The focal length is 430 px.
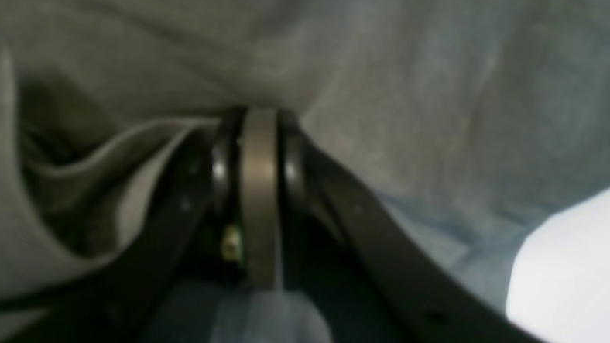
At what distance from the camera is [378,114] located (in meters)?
0.122

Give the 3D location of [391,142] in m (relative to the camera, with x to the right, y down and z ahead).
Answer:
(0.024, -0.008, 0.123)

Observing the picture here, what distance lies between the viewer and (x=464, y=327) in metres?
0.057

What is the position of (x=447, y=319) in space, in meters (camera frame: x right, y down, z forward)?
(0.019, 0.020, 0.058)

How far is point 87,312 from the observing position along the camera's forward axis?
55mm

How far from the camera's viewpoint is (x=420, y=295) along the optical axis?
0.062 m

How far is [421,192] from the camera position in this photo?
124 mm

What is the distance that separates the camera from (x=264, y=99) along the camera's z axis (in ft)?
0.391

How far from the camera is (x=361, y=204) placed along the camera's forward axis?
82 mm

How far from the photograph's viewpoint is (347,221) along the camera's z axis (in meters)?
0.077

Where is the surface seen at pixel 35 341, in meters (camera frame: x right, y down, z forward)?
(-0.033, 0.021, 0.049)

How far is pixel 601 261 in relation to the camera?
15.1cm
